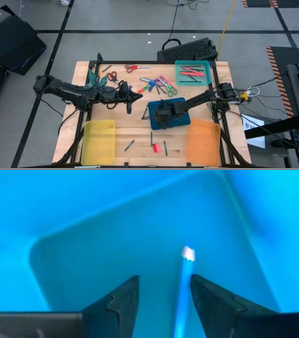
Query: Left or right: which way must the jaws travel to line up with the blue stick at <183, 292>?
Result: Right
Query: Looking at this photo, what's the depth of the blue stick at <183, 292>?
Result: 11.5 centimeters
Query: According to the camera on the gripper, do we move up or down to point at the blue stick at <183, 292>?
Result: Down
